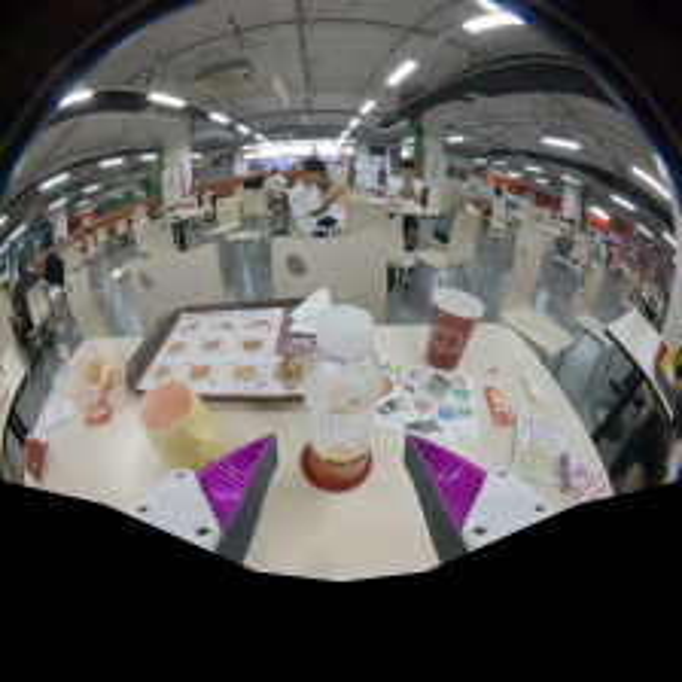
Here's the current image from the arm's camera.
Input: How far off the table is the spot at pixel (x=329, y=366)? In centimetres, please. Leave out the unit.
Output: 17.7
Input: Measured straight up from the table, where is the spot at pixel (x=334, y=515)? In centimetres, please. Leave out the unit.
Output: 0.0
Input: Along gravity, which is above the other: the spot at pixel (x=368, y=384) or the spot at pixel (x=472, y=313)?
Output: spot at pixel (x=368, y=384)
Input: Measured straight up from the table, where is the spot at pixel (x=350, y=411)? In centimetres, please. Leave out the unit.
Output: 14.5
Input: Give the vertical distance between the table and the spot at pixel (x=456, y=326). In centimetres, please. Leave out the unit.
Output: 9.4
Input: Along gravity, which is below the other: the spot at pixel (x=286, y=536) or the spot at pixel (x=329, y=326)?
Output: spot at pixel (x=286, y=536)
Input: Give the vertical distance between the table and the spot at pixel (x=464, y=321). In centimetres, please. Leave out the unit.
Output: 10.7
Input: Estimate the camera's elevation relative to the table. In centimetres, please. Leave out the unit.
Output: 30.8
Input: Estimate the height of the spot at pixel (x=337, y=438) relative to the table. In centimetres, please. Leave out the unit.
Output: 11.0
